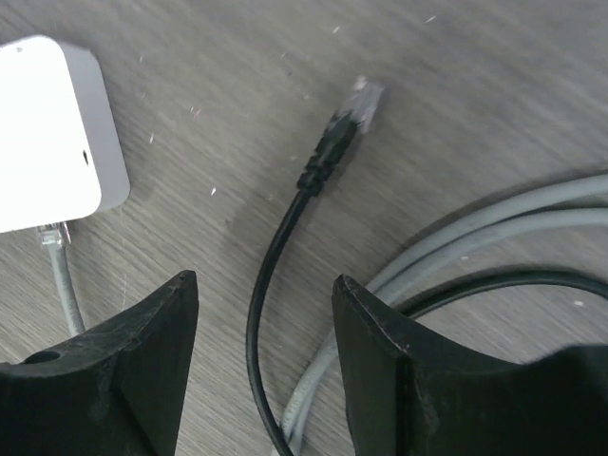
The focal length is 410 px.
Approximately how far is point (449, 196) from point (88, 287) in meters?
0.167

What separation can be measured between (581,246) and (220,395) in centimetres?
16.4

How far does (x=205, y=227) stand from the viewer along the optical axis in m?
0.176

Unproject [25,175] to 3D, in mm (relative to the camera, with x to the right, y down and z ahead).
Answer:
(-112, -21, 156)

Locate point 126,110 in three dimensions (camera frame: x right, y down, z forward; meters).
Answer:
(-0.075, -0.050, 0.168)

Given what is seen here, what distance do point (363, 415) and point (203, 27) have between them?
14.6 centimetres

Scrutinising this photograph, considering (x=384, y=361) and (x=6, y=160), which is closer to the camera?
(x=384, y=361)

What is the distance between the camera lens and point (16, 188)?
0.158 metres

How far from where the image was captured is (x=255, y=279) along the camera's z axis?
0.178 m

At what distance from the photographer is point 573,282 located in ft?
0.517

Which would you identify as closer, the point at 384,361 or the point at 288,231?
the point at 384,361

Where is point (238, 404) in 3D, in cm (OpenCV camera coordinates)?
(-3.1, 8.4, 19.3)

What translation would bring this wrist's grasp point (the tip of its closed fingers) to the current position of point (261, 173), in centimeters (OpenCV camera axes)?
(-0.3, -4.2, 1.8)

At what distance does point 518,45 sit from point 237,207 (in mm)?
117

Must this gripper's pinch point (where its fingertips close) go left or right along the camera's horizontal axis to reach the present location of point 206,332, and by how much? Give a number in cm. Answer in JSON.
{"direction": "left", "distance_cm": 3.1}

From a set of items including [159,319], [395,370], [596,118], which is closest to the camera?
[395,370]

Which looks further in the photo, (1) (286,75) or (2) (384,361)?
(1) (286,75)

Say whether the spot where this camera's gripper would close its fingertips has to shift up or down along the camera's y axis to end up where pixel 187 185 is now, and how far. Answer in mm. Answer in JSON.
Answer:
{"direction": "up", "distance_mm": 38}

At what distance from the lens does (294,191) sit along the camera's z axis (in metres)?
0.167

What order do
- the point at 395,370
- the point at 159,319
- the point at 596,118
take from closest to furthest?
1. the point at 395,370
2. the point at 159,319
3. the point at 596,118

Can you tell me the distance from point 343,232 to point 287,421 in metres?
0.094

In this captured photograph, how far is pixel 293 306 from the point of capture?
0.178 meters

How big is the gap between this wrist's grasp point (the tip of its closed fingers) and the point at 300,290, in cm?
3.1

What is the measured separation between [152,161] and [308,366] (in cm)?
11.3

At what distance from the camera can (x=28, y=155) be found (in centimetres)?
15.4

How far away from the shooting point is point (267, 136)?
0.163m

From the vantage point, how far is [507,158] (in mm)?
154
